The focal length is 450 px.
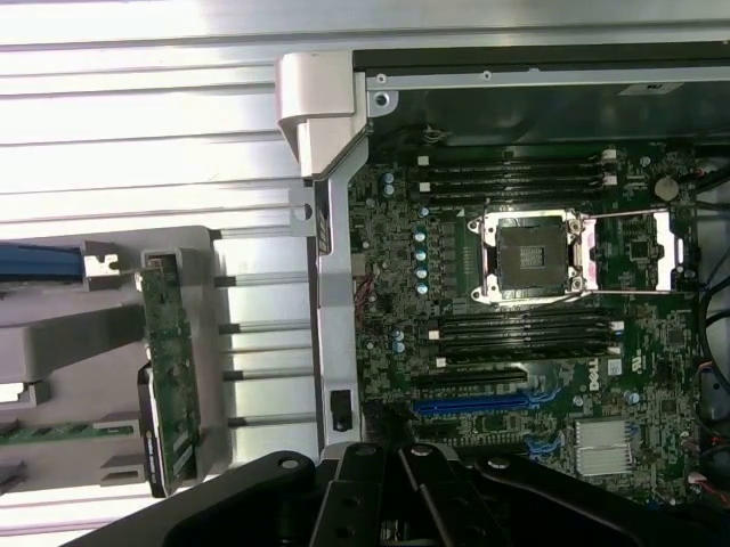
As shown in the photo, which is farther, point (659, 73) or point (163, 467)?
point (163, 467)

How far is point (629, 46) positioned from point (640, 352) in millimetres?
257

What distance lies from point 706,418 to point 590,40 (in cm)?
33.5

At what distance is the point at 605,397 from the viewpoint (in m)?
0.370

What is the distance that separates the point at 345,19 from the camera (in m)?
0.372

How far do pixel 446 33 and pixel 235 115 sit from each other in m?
0.189

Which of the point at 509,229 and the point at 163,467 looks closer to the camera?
the point at 163,467

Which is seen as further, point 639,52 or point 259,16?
point 259,16

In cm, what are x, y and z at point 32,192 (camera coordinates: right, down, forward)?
(-27.7, -7.3, 37.1)

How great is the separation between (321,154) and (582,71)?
0.427ft

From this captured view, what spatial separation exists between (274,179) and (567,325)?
0.269m

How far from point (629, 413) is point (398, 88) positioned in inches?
12.97

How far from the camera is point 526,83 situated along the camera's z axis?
0.693 feet

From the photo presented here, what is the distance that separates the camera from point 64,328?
261 millimetres

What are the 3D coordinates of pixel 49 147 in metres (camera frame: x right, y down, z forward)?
(-0.262, -0.109, 0.370)

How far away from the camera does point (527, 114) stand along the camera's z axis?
272mm

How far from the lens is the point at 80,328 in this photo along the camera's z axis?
0.281 m

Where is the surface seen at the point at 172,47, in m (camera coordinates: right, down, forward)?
(-0.159, -0.193, 0.370)

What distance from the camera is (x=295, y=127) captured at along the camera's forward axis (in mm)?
217

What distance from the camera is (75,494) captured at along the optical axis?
37.6cm

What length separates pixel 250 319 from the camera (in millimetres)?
378

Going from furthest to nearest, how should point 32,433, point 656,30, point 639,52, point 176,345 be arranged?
1. point 656,30
2. point 32,433
3. point 176,345
4. point 639,52

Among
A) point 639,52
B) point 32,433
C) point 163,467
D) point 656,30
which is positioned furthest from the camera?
point 656,30
